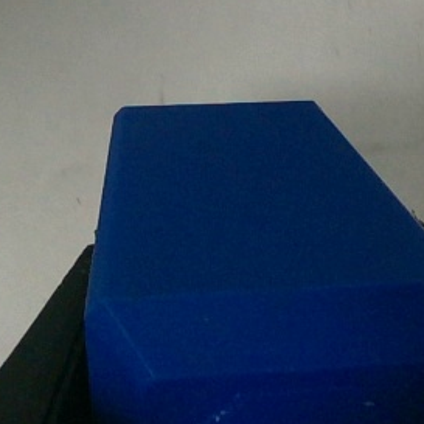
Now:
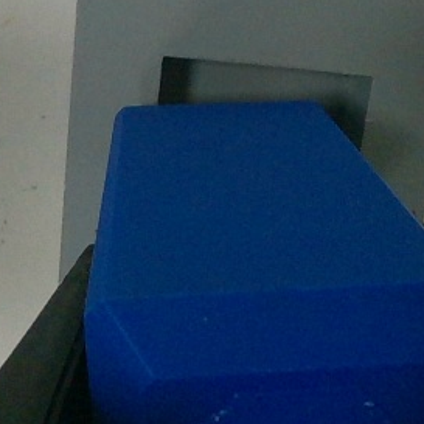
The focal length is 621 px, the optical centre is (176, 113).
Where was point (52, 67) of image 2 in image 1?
out of view
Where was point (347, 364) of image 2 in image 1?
on the gripper
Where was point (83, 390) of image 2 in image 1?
on the gripper
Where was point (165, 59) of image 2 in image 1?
out of view
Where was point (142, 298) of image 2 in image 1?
on the gripper
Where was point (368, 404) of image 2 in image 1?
on the gripper
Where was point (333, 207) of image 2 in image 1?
on the gripper
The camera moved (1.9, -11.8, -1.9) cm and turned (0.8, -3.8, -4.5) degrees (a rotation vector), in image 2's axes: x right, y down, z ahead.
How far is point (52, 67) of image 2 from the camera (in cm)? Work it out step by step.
Same point in image 1: out of view, so can't triangulate
Depth by eye ≈ 21.5 cm
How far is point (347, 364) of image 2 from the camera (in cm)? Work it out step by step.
Same point in image 1: it moves with the camera, so can't triangulate
Depth by eye ≈ 6.7 cm
